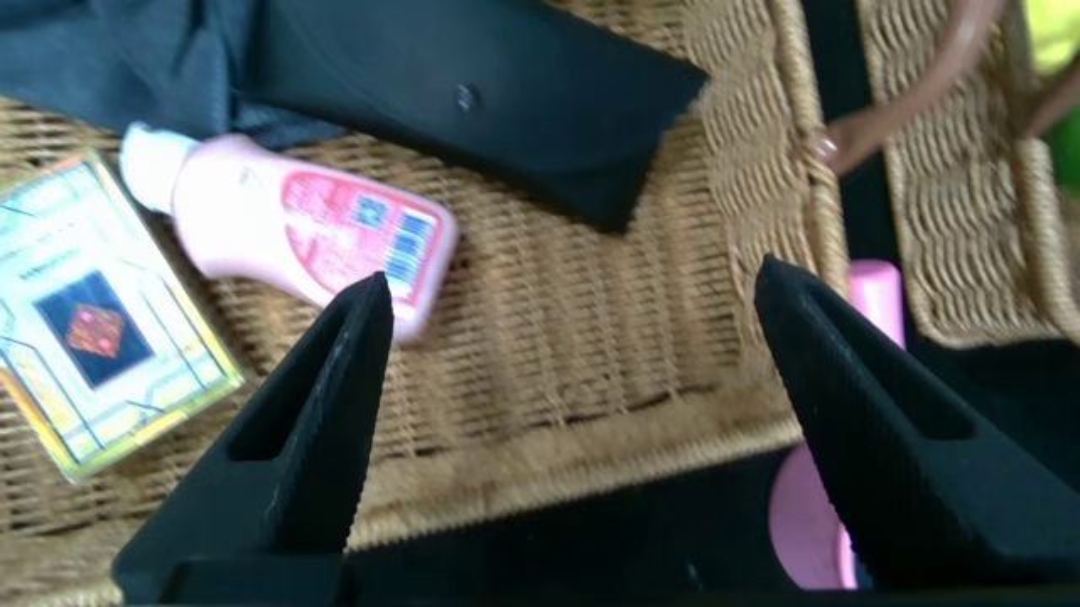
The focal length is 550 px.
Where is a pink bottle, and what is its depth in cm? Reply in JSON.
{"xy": [304, 220], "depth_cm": 18.7}
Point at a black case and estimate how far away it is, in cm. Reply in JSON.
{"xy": [490, 102], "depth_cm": 19.8}
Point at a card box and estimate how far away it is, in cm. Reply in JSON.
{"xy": [102, 312], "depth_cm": 18.2}
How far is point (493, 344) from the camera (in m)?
0.228
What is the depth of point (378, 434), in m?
0.217
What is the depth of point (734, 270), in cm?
24.2
